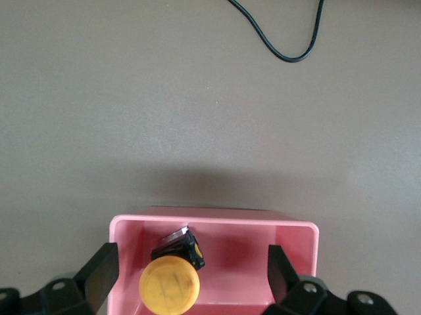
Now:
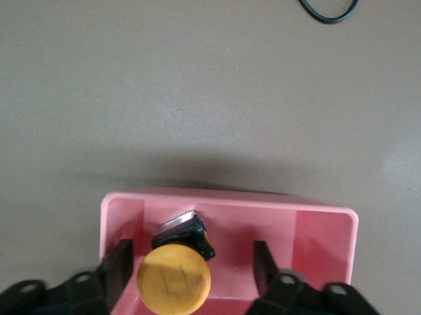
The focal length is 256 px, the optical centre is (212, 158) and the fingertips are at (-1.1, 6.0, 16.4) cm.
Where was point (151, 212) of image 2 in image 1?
[150, 229]
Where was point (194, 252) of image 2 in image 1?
[186, 262]
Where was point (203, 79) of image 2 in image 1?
[188, 113]
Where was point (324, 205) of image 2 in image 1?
[293, 220]
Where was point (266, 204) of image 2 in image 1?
[247, 221]
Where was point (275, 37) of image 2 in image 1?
[248, 75]
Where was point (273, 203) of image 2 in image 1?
[253, 220]
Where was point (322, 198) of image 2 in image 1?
[295, 211]
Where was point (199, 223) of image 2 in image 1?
[191, 238]
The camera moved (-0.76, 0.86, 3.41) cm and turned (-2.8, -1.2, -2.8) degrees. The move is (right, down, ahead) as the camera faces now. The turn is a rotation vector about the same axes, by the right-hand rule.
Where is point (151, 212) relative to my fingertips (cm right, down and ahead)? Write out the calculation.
In image 1: (150, 229)
Lens distortion: small
With the camera's turn undone = (150, 229) rotated by (2.8, 1.2, 2.8) degrees = (153, 212)
Disparity in x = 153 - 151 = 2 px, too small to triangulate
Estimated depth: about 20.5 cm
Right of the camera = (x - centre x) * depth / focal length = (151 - 212) * 20.5 / 256 = -4.9 cm
Down from the camera = (y - centre y) * depth / focal length = (212 - 158) * 20.5 / 256 = 4.3 cm
From the fingertips = (right, down, depth) - fingertips = (-4.9, 4.3, 20.5) - (-1.1, 6.0, 16.4) = (-3.8, -1.7, 4.1) cm
Between the fingers? no
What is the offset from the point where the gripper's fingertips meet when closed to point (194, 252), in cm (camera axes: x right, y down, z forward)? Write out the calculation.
In image 1: (186, 262)
Lens distortion: small
With the camera's turn undone = (186, 262) rotated by (2.8, 1.2, 2.8) degrees = (187, 246)
Disparity in x = 187 - 194 = -7 px, too small to triangulate
Estimated depth: about 13.6 cm
Right of the camera = (x - centre x) * depth / focal length = (194 - 212) * 13.6 / 256 = -1.0 cm
Down from the camera = (y - centre y) * depth / focal length = (252 - 158) * 13.6 / 256 = 5.0 cm
From the fingertips = (right, down, depth) - fingertips = (-1.0, 5.0, 13.6) - (-1.1, 6.0, 16.4) = (0.1, -1.0, -2.8) cm
Between the fingers? maybe
